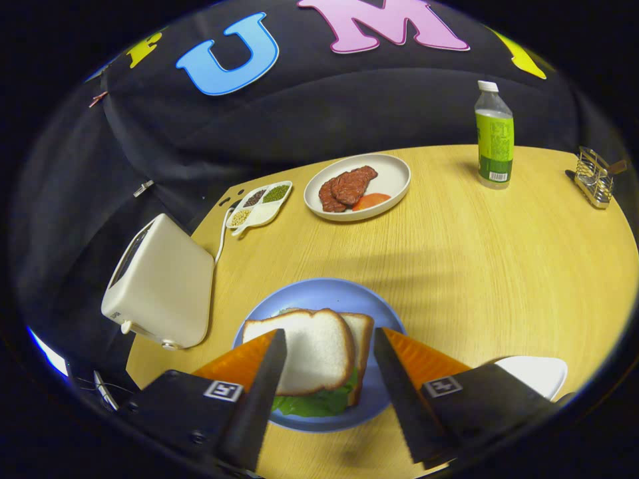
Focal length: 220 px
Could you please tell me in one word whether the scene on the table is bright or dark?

Bright

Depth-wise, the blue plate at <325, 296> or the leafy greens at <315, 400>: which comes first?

The leafy greens

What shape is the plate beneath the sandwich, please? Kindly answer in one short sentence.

The plate beneath the sandwich is round.

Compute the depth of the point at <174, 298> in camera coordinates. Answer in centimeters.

~24.5 cm

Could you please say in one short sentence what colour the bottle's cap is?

The bottle's cap is white.

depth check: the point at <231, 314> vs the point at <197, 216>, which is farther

The point at <197, 216>

